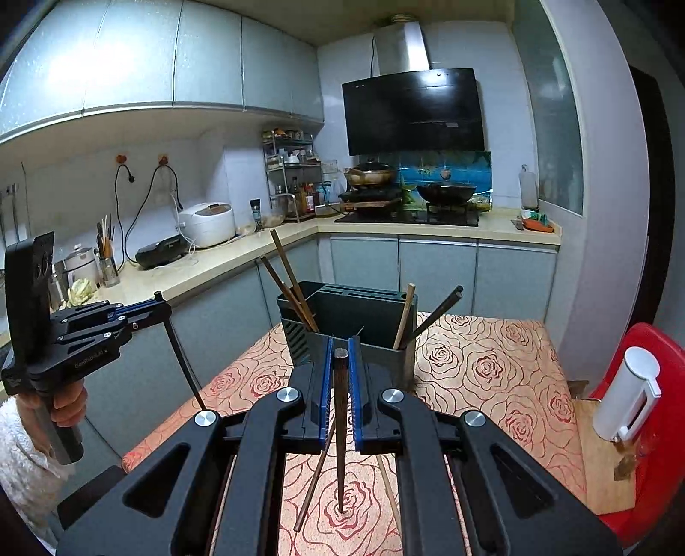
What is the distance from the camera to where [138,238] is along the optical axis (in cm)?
107.0

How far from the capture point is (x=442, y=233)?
107.0 centimetres

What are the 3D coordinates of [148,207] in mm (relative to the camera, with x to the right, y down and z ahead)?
(-1026, -392, 1097)

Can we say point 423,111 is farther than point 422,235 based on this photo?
Yes

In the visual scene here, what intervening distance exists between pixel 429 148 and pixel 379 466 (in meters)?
1.519

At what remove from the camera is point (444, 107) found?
3.839ft

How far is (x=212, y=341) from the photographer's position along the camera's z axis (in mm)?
853

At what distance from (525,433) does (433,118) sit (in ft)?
5.000

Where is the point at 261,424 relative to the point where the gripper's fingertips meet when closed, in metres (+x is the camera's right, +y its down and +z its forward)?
(-0.022, 0.002, -0.069)

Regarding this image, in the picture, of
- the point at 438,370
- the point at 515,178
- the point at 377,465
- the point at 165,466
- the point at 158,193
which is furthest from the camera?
the point at 515,178

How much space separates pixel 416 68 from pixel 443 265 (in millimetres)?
1210

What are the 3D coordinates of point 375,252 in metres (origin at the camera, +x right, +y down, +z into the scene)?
(0.168, -0.135, 1.259)

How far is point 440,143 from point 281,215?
1.028 m

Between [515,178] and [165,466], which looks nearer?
[165,466]

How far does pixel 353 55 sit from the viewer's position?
1322 mm

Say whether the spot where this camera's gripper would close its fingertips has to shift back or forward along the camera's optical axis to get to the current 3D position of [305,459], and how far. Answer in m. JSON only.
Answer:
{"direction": "forward", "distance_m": 0.167}

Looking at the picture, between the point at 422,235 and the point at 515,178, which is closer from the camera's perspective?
the point at 422,235

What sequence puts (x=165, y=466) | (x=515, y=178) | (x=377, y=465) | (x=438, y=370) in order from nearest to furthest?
(x=165, y=466)
(x=377, y=465)
(x=438, y=370)
(x=515, y=178)

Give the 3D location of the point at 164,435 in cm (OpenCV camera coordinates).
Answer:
(-29.8, 26.1, 31.4)

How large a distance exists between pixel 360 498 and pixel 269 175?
1.641 m

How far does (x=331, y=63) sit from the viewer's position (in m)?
1.419

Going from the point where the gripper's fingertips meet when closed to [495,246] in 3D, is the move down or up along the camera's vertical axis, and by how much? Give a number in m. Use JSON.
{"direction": "up", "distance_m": 0.182}

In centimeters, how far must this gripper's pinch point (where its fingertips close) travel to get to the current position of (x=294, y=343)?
31.8

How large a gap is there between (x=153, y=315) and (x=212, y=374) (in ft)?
2.639

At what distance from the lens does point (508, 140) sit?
3.783 feet

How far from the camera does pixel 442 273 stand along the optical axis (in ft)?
3.724

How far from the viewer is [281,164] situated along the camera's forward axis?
1.417 m
